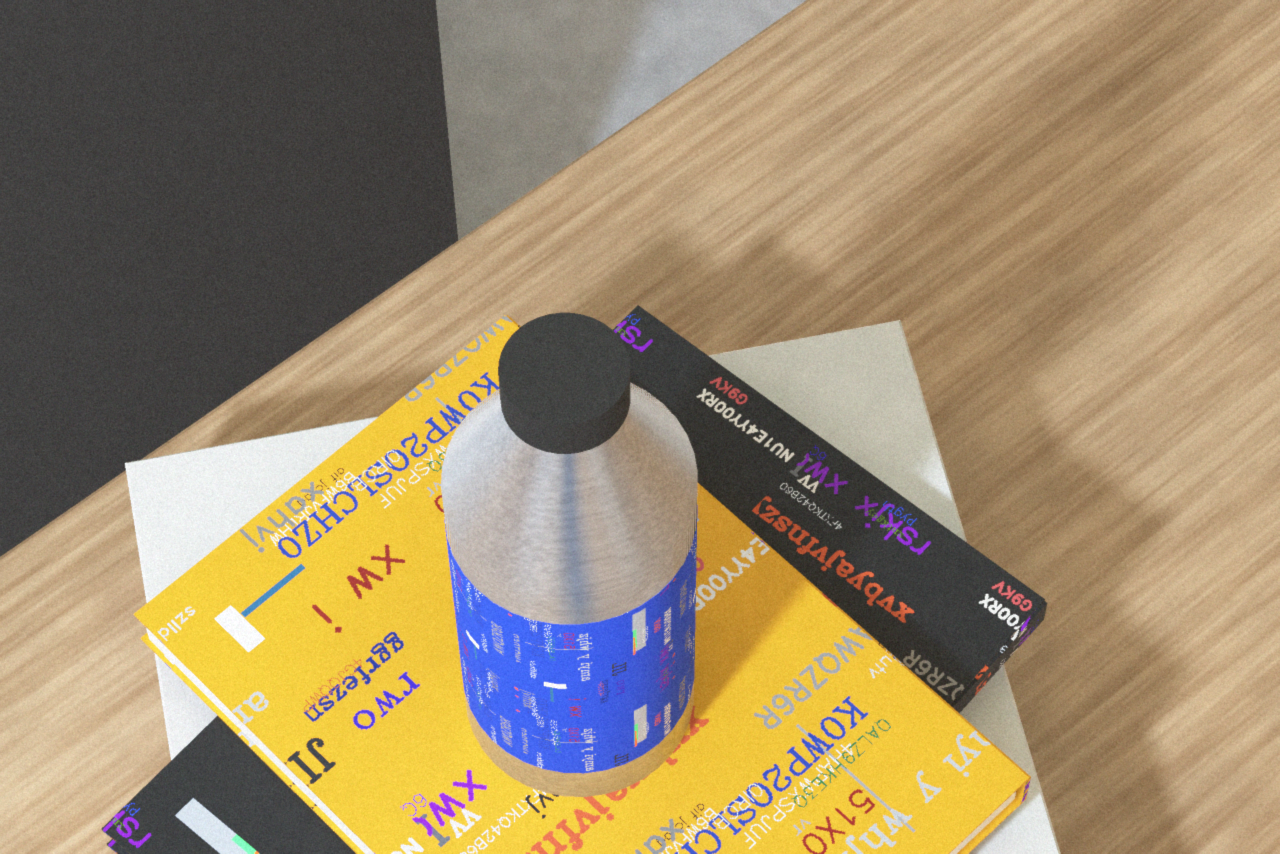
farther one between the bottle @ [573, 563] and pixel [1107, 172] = pixel [1107, 172]
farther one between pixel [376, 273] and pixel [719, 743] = pixel [376, 273]
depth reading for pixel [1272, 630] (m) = 0.999
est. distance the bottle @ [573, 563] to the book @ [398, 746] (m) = 0.132
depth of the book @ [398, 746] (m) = 0.896
